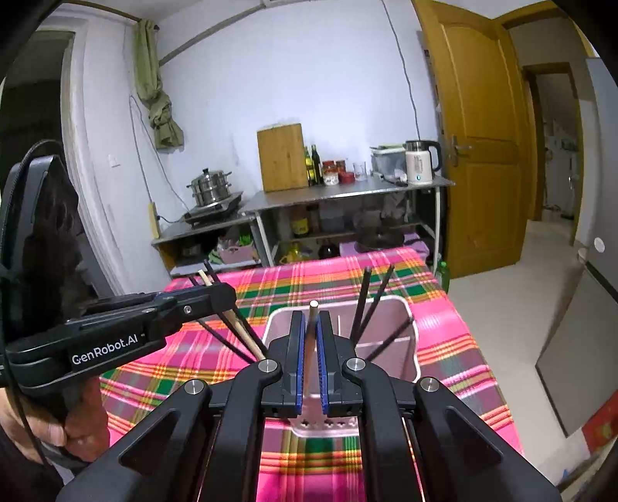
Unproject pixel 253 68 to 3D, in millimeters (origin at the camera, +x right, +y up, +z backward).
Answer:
(-371, 1319, -1220)

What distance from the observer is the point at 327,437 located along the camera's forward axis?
0.234m

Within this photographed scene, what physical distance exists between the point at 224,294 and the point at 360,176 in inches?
57.26

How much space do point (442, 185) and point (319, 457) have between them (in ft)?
4.180

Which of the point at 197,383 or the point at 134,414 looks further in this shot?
the point at 134,414

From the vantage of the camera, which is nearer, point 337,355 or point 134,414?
point 337,355

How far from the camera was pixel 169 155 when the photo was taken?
1500 millimetres

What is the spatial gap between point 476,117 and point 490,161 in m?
0.291

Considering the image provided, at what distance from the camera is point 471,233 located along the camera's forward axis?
1.311 meters

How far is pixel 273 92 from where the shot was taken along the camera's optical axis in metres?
1.312

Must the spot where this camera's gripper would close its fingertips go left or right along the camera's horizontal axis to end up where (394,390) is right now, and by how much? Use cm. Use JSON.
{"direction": "right", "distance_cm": 2.9}

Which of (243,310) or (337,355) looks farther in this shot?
(243,310)

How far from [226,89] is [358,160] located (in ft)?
3.524

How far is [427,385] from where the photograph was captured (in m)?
0.065

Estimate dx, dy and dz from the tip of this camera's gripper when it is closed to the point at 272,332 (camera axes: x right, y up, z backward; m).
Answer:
(-0.039, -0.042, -0.117)

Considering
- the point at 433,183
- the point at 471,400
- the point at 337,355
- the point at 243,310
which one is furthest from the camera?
the point at 433,183

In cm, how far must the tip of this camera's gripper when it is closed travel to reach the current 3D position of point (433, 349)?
28.8

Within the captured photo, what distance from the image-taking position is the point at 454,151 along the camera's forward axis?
1079 millimetres

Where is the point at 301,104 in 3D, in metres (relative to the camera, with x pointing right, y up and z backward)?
(-0.039, 1.043, -1.349)

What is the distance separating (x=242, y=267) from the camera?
4.564ft

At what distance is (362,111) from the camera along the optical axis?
1.345 meters

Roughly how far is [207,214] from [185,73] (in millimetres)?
1184

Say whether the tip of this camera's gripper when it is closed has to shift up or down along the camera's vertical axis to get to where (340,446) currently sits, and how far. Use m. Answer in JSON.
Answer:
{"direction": "down", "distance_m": 0.189}

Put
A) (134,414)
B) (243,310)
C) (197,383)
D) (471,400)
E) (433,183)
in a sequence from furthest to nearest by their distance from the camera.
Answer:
(433,183) → (243,310) → (134,414) → (471,400) → (197,383)

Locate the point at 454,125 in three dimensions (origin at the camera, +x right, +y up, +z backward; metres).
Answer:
(0.848, 0.777, -1.016)

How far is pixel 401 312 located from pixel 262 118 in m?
1.603

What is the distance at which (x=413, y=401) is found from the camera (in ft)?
0.207
